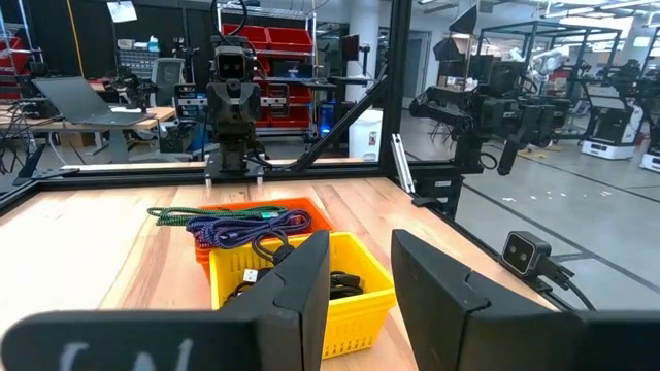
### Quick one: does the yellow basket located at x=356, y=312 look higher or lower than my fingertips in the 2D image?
Lower.

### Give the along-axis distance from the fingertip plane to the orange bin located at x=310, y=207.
32.9 cm.

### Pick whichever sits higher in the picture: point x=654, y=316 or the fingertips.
The fingertips.

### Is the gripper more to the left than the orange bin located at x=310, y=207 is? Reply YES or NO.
NO.

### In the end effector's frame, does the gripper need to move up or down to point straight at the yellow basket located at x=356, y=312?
Down.

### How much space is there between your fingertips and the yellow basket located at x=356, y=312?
18.4 cm.

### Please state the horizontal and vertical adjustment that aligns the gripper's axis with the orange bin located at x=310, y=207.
4.2 cm left, 12.7 cm down.

